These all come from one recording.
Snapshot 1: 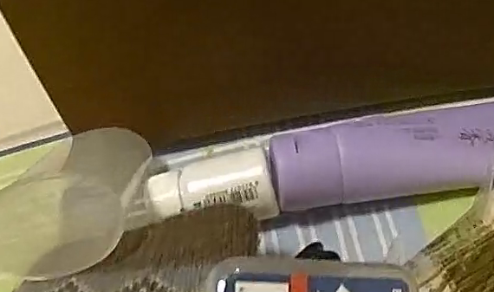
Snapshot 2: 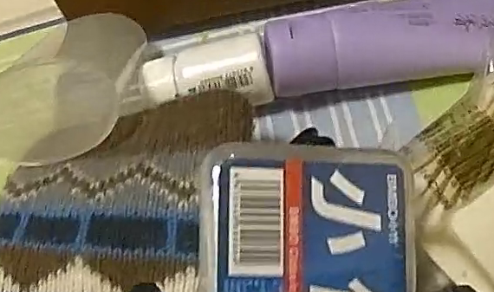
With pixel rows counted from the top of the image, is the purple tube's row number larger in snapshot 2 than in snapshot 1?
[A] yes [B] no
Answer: [B]
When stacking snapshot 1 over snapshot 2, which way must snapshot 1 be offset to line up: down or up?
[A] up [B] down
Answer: [A]
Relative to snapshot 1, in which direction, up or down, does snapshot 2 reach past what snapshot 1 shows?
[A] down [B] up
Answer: [A]
